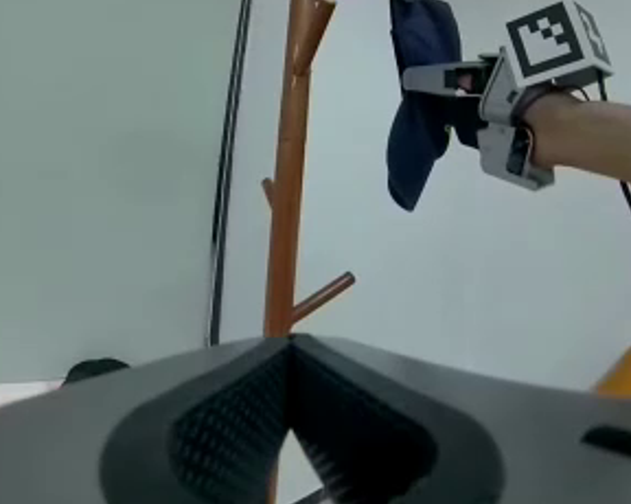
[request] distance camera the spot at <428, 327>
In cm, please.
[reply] 144.0 cm.
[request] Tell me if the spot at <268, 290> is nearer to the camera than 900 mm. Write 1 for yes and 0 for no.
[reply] 1
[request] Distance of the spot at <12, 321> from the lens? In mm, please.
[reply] 639 mm.
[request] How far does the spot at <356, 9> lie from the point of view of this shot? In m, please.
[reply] 0.892 m.
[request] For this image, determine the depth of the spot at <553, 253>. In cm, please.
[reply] 114.1 cm.
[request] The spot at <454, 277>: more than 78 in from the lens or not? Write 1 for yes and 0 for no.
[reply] 0
